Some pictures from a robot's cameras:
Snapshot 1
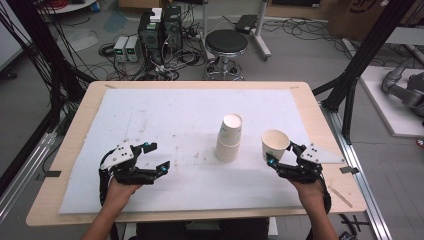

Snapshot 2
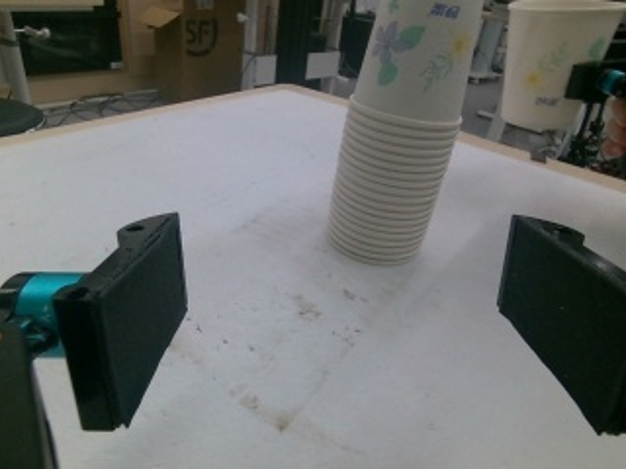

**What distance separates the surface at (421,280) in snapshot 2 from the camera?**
28.4 centimeters.

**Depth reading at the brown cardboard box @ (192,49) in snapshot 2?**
Close to 238.2 centimeters.

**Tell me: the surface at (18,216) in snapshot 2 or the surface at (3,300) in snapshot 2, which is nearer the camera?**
the surface at (3,300) in snapshot 2

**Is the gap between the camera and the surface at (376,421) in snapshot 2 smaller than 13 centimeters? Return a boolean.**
false

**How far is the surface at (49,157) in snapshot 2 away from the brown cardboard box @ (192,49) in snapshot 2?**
The distance is about 228.2 centimeters.

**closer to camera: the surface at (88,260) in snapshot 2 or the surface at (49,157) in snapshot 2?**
I'd say the surface at (88,260) in snapshot 2.

